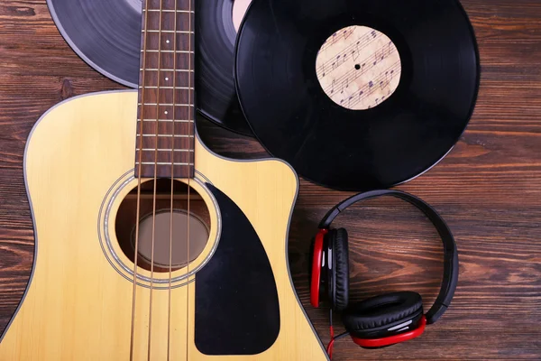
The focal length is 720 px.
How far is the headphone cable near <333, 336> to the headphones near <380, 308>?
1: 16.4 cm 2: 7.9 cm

2

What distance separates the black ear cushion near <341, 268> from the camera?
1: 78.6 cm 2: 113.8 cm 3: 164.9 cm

1

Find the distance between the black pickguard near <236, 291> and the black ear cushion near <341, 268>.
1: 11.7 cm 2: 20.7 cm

1

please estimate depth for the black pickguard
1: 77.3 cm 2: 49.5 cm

1

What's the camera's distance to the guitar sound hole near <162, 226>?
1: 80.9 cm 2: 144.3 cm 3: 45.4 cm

1

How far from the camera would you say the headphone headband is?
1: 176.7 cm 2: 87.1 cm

2

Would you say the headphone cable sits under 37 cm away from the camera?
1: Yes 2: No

2

